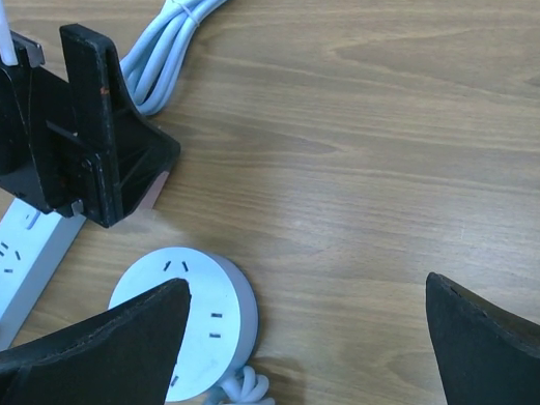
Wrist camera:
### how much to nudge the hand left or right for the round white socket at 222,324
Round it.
left 6 centimeters

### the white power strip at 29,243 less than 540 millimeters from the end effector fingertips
yes

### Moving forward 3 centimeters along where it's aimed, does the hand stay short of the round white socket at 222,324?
yes

